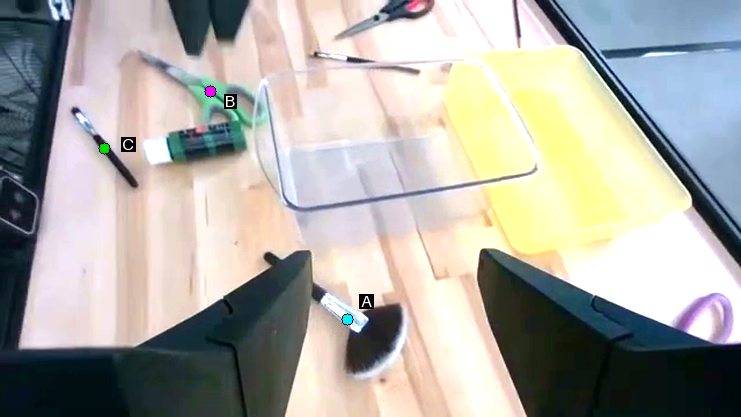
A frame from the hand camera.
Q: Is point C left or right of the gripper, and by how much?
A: It's 11.7 inches to the left.
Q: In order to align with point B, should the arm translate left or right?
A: Point B? left.
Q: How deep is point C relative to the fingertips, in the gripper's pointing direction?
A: Roughly 11.9 inches ahead of the tips.
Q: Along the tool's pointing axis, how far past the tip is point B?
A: 15.0 inches ahead.
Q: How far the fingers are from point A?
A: It's 9.9 inches.
